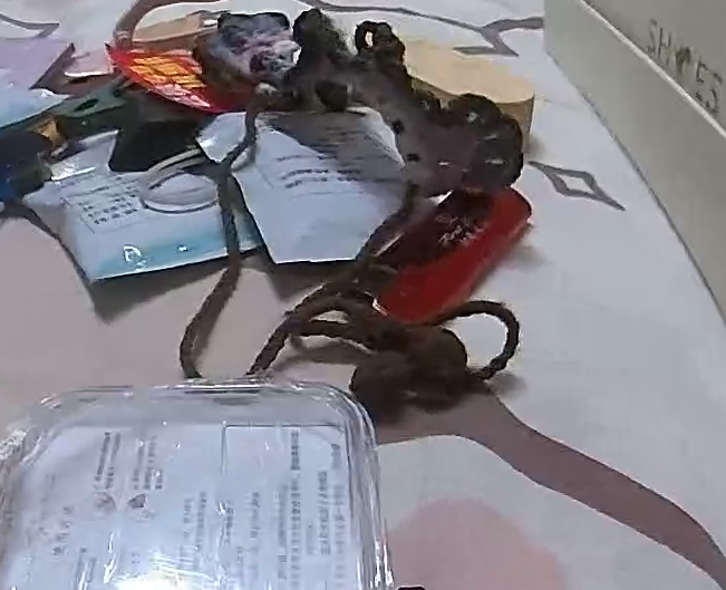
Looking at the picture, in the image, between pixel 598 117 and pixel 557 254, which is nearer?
pixel 557 254

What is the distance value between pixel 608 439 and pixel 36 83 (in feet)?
0.821

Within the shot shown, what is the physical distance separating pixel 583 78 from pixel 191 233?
0.748 ft

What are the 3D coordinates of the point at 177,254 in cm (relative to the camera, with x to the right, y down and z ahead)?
(-5.0, -1.1, 18.4)

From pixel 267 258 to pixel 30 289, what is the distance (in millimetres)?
68

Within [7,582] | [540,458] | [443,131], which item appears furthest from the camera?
[443,131]

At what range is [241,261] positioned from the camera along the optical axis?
186 mm

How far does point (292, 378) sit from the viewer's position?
15.3 centimetres

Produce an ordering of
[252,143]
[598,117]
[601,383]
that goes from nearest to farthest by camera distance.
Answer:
[601,383] < [252,143] < [598,117]

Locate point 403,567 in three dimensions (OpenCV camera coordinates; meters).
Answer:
(0.009, 0.047, 0.116)

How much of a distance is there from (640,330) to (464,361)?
2.42 inches

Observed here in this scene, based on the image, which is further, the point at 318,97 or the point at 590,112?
the point at 590,112

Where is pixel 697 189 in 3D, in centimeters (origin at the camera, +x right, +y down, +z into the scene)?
(11.3, -3.9, 21.0)

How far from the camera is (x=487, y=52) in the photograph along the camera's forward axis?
14.08 inches

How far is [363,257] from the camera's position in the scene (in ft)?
0.600

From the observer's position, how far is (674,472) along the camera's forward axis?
0.137 metres

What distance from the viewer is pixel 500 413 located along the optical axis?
0.486 ft

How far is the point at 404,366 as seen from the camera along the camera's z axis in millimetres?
153

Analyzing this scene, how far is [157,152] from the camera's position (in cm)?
22.6

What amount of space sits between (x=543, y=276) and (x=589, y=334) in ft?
0.082

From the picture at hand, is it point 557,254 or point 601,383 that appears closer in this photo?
point 601,383

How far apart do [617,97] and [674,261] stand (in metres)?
0.098

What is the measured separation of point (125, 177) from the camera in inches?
8.65
